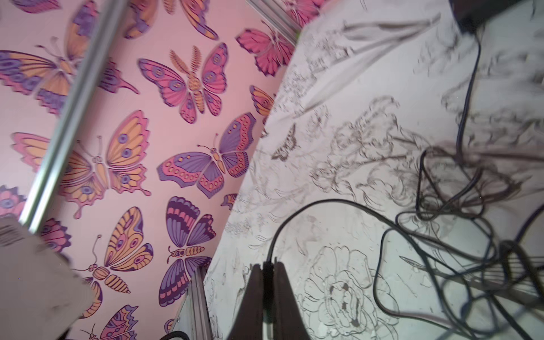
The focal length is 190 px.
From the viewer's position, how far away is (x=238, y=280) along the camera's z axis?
379 mm

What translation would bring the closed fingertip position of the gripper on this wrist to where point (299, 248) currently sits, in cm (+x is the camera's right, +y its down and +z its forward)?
(4.9, 6.1, 18.2)

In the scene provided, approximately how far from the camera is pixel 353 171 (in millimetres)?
244

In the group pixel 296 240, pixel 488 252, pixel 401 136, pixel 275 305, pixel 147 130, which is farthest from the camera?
pixel 147 130

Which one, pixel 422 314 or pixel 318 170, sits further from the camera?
pixel 318 170

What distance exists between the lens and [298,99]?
0.415 meters

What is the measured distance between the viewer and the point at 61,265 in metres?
0.178

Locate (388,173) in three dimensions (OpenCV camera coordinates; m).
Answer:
(0.132, 0.008, 0.207)

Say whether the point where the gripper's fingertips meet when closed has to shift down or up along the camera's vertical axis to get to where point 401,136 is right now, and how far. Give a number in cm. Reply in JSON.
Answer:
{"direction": "up", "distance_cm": 7.9}

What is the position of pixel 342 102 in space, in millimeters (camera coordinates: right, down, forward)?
(119, -93, 300)

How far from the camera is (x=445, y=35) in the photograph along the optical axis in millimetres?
205

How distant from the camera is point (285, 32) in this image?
556mm

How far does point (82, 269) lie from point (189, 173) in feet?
1.078

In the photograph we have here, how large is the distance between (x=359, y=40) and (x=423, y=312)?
344mm

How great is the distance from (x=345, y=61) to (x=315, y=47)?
0.425 feet

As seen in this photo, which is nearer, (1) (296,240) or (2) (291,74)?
(1) (296,240)

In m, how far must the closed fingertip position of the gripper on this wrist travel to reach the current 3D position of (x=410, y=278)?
0.148

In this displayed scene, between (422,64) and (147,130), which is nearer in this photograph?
(422,64)

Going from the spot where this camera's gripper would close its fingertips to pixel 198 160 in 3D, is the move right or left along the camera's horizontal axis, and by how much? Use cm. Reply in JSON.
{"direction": "left", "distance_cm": 18.8}

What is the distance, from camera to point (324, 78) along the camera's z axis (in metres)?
0.361

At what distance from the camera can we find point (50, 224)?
42.9 cm

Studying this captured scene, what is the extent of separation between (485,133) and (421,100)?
6.5cm

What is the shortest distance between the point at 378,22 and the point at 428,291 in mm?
332

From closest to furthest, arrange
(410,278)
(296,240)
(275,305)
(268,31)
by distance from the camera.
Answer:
(275,305) < (410,278) < (296,240) < (268,31)

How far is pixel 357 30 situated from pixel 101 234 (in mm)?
691

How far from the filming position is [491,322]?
12.4cm

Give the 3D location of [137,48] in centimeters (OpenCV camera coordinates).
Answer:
(-29.0, -24.5, 43.0)
